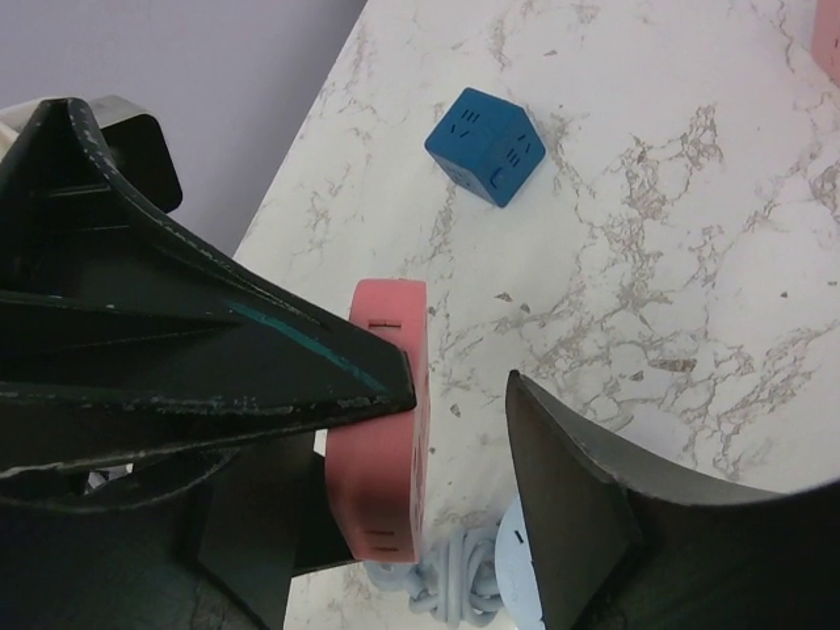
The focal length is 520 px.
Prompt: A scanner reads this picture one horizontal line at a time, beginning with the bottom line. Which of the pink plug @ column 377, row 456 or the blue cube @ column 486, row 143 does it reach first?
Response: The pink plug.

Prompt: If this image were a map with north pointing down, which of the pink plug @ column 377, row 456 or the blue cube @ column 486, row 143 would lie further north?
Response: The pink plug.

